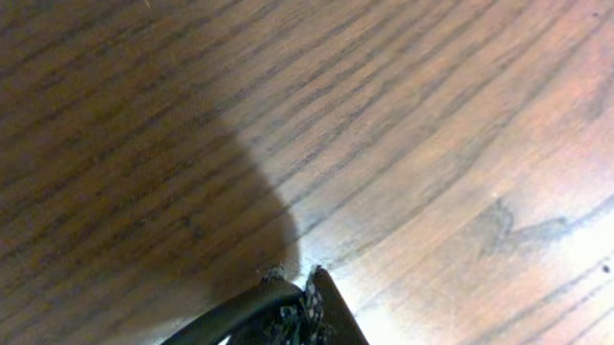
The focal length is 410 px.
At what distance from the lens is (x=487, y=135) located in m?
0.121

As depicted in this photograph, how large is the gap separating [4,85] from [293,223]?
0.066 metres

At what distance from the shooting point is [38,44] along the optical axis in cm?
7.0

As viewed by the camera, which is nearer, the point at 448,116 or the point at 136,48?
the point at 136,48

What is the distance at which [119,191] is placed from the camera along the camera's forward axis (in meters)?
0.082

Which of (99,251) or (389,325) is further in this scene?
(389,325)

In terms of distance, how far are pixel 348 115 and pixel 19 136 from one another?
7.0 centimetres

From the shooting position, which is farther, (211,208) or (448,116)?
(448,116)

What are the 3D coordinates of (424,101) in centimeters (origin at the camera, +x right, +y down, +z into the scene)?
(3.1, -1.9, 10.9)

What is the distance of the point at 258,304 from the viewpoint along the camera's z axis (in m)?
0.081

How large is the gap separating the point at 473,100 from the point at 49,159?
10.6 centimetres

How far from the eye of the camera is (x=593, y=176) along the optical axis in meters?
0.146

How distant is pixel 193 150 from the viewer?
0.284 ft

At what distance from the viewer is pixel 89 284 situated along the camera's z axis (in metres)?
0.084

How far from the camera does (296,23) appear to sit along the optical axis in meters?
0.089

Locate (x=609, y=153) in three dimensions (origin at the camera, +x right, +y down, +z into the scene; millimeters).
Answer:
(107, -7, 147)

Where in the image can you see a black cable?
(205, 331)

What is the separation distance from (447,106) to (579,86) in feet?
0.176
